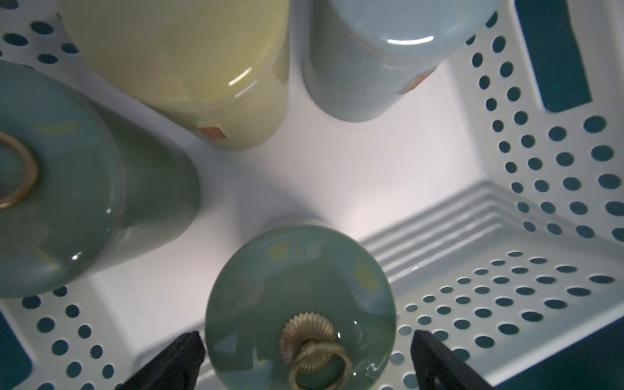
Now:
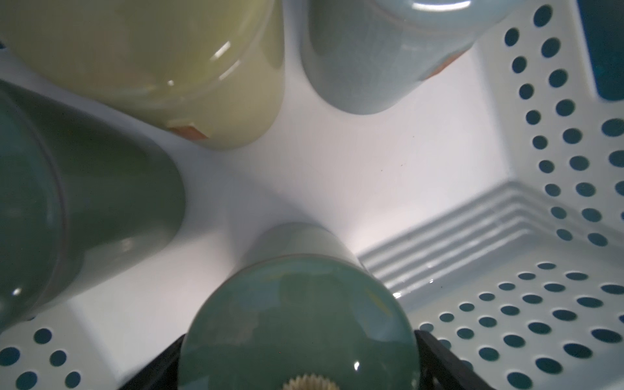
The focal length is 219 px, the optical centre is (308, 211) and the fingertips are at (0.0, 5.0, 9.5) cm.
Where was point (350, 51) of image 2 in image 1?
[342, 71]
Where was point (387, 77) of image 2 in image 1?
[372, 91]
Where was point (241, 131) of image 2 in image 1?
[252, 133]
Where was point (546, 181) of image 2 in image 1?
[511, 180]
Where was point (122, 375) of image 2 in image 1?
[137, 353]
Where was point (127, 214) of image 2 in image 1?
[160, 199]
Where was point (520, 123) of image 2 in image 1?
[488, 131]
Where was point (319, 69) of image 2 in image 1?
[317, 83]
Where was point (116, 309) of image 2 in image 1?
[134, 290]
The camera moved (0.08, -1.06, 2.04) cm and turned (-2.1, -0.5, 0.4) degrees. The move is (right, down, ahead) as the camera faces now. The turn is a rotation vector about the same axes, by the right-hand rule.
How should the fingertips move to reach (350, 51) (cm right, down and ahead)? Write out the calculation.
Match in image 1: (342, 71)
Lens distortion: small
Corrected for the turn = (342, 71) rotated by (2.1, 0.5, -0.4) degrees = (344, 59)
Disparity in y = 59 - 51 = 8 px, too small to triangulate
Depth by eye: about 8.2 cm
Right of the camera: about 1.6 cm
Down from the camera: about -5.6 cm
From the fingertips = (right, down, depth) - fingertips = (1.6, -5.6, 8.2) - (0.0, 5.0, 9.5) = (1.6, -10.6, -1.3) cm
Between the fingers? no
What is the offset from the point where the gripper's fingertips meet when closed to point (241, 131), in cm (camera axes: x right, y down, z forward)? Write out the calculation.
Match in image 1: (252, 133)
Lens distortion: small
Corrected for the turn = (252, 133) rotated by (2.1, 0.5, -0.4) degrees = (253, 124)
Disparity in x = 253 - 241 = 12 px
Pixels from centre = 253 - 308 = -55 px
Depth = (focal length * move right - pixels from centre * move ahead) / disparity = (219 * 0.08 - (-55) * 2.04) / 12 = (17.52 - (-112.2)) / 12 = 129.72 / 12 = 10.8 cm
Right of the camera: about -3.3 cm
Down from the camera: about -3.7 cm
From the fingertips = (right, down, depth) - fingertips = (-3.3, -3.7, 10.8) - (0.0, 5.0, 9.5) = (-3.3, -8.7, 1.3) cm
Between the fingers? no
